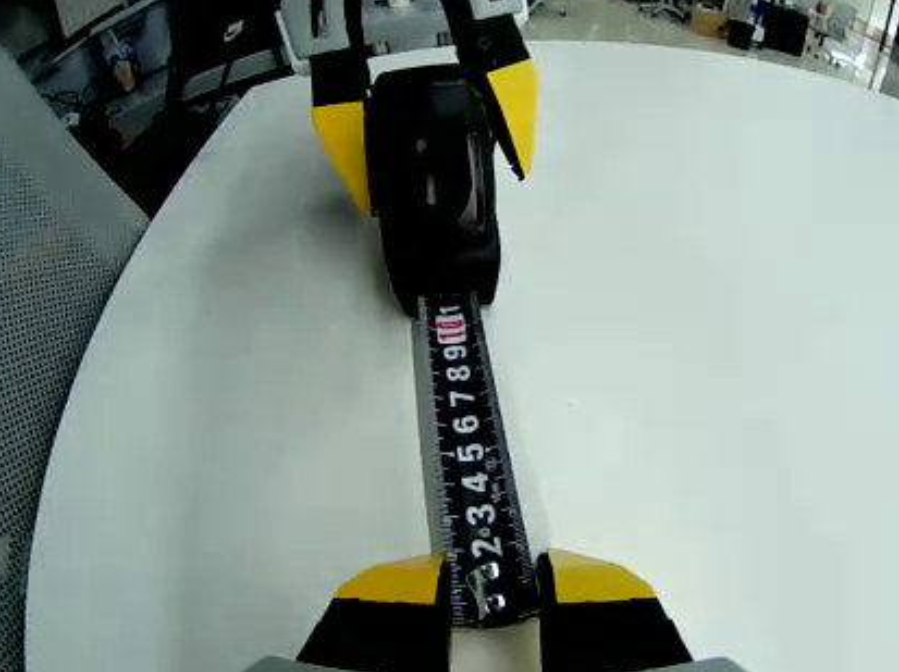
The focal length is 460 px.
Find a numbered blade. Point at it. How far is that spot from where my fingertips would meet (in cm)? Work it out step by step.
Where the fingertips would meet: at (493, 551), depth: about 12.5 cm
Numbered blade: at (486, 546), depth: about 11.3 cm
Forward = object depth - fingertip depth = 11.3 - 12.5 = -1.2 cm
Right of the fingertips: about -0.2 cm
Down from the fingertips: about -0.8 cm
Straight-line distance = sqrt(forward^2 + right^2 + down^2) = sqrt((-1.2)^2 + (-0.2)^2 + (-0.8)^2) = 1.5 cm
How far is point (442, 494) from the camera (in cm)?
12.6
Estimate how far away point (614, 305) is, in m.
0.187
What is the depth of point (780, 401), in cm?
15.3
